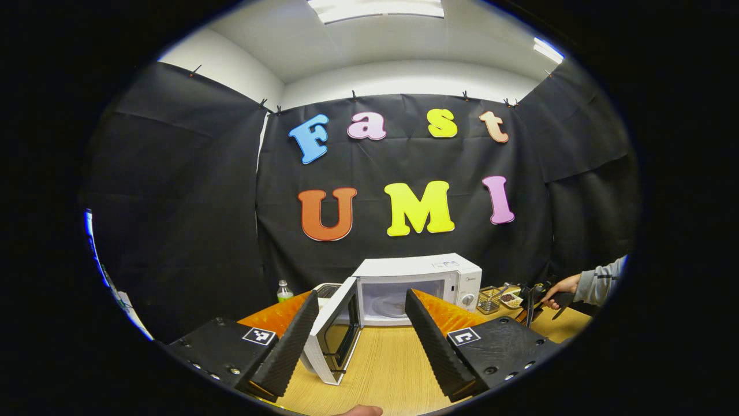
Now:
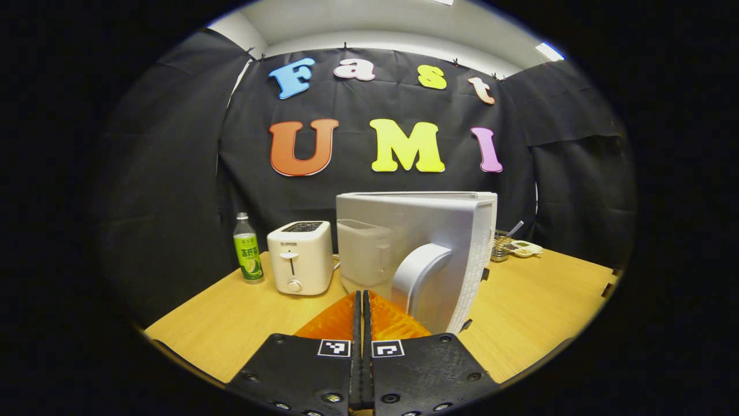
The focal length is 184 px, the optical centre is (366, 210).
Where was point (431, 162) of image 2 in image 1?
[441, 223]
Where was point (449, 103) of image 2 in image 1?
[461, 152]
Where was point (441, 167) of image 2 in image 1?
[451, 226]
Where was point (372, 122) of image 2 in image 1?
[386, 188]
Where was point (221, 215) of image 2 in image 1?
[264, 267]
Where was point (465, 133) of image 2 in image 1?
[476, 185]
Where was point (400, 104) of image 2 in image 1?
[412, 163]
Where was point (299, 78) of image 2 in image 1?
[316, 140]
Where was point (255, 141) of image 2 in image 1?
[286, 206]
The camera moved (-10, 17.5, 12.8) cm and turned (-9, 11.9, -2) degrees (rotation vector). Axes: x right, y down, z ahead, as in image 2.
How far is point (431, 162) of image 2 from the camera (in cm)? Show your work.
Match in image 1: (441, 223)
Lens distortion: too large to triangulate
Depth ≈ 74.2 cm
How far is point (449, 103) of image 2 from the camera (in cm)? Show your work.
Match in image 1: (461, 152)
Lens distortion: too large to triangulate
Depth ≈ 75.3 cm
